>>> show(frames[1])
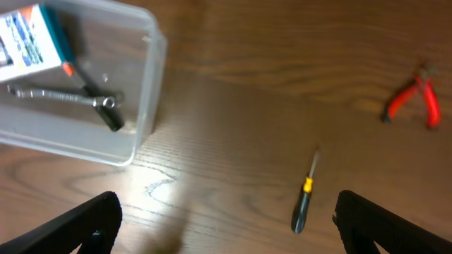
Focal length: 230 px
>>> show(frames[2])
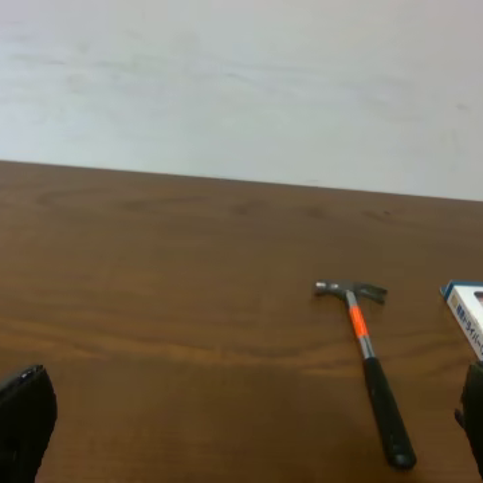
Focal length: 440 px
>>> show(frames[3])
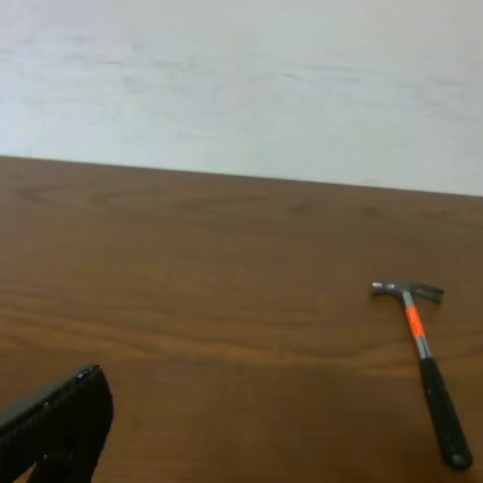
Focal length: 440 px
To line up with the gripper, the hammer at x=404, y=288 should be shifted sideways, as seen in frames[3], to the left.
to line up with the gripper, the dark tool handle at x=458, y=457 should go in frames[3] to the left.
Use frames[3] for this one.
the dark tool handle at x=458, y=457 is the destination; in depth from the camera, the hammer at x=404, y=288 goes closer
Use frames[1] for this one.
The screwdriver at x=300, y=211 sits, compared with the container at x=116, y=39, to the right in the photo.
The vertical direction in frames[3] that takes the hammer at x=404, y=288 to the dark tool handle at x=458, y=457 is down.
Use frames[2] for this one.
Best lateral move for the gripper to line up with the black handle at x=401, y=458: right.
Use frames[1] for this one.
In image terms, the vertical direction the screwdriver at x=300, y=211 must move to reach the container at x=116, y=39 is up.
